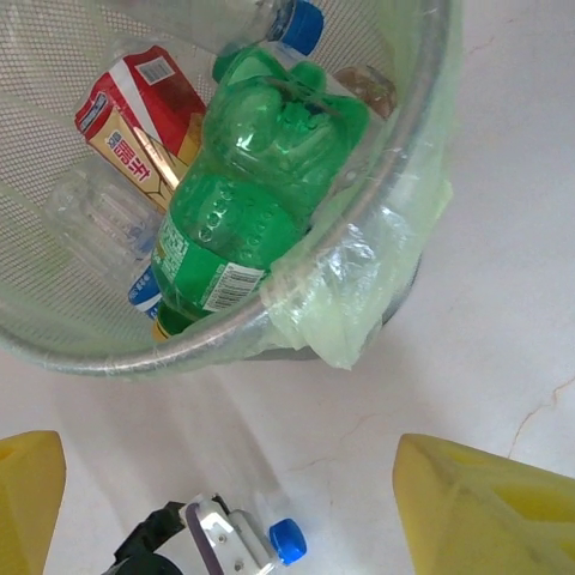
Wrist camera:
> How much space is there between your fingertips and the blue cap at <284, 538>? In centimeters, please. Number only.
32.3
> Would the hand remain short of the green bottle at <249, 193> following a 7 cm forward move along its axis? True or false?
True
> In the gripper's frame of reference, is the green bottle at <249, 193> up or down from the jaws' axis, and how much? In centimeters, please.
up: 2.4
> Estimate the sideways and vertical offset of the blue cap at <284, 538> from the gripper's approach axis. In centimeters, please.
right: 4.5, then down: 27.0
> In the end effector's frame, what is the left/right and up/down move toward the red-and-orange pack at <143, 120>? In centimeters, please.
left: 4.3, then up: 4.1
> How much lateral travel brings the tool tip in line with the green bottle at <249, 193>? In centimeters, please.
right: 0.8
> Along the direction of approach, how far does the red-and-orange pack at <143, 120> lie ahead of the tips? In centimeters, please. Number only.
18.1
